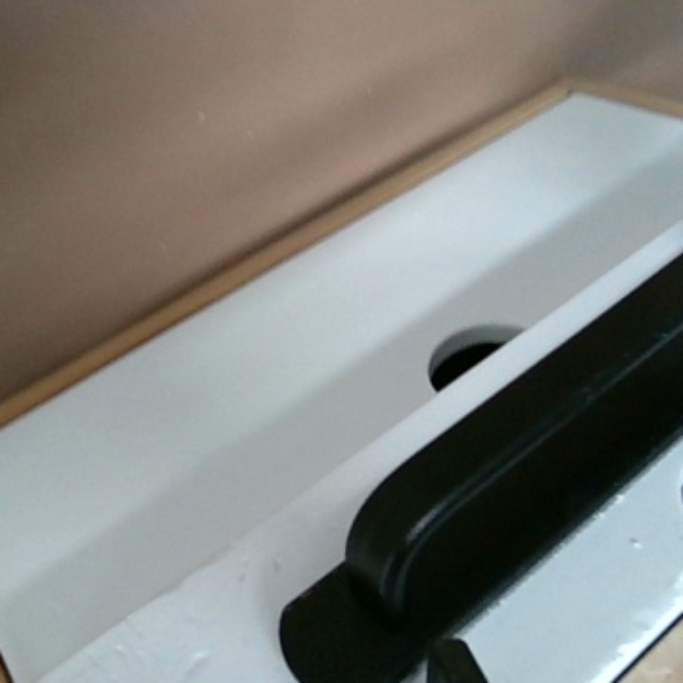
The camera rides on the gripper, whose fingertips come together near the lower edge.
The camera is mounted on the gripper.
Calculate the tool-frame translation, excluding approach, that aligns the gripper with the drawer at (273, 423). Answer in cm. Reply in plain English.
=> The alignment correction needed for the drawer at (273, 423) in the gripper's own frame is 1.5 cm right and 3.9 cm up.
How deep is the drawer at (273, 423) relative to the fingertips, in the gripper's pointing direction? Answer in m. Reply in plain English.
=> The along-axis distance from the fingertips to the drawer at (273, 423) works out to 0.086 m.
